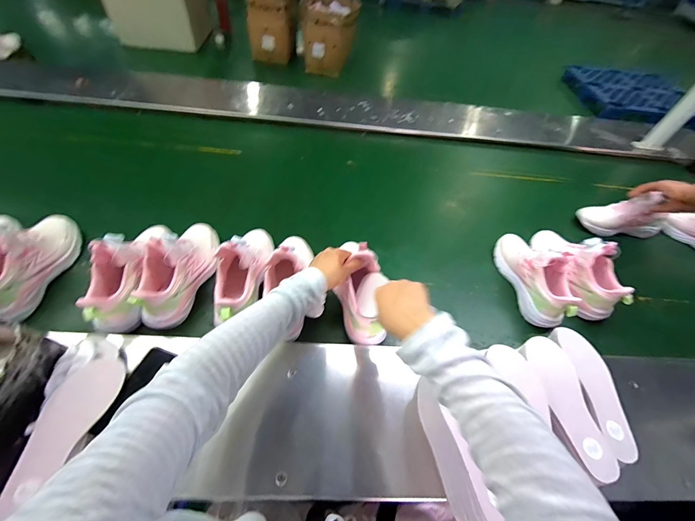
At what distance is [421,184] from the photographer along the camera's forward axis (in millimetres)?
939

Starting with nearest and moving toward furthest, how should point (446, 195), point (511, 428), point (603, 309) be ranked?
point (511, 428) → point (603, 309) → point (446, 195)

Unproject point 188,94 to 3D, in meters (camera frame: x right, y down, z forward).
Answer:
(-0.733, -0.768, 1.398)

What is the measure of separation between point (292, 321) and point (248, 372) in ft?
0.329

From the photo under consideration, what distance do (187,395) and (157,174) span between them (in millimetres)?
928

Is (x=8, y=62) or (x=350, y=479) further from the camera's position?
(x=8, y=62)

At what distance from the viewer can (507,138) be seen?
1.124 metres

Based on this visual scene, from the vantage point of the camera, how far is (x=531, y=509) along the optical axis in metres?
0.247

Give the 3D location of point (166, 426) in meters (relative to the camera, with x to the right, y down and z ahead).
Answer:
(-0.181, 0.166, 0.303)

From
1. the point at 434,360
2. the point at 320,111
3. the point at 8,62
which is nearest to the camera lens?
the point at 434,360

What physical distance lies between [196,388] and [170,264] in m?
0.298

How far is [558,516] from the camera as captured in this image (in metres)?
0.235

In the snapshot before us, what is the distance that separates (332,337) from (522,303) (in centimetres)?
43.5

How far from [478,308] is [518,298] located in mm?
100

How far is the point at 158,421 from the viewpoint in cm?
30.2

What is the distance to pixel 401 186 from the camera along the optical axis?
931mm

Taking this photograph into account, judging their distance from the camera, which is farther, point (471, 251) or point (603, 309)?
point (471, 251)

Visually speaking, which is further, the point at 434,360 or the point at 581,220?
the point at 581,220

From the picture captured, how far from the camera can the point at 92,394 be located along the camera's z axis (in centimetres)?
46.8

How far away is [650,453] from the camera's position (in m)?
0.568

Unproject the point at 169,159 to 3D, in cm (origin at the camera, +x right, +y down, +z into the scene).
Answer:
(-59.9, -34.0, 102.1)

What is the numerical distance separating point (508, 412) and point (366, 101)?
112.1cm

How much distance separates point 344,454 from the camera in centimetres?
63.8
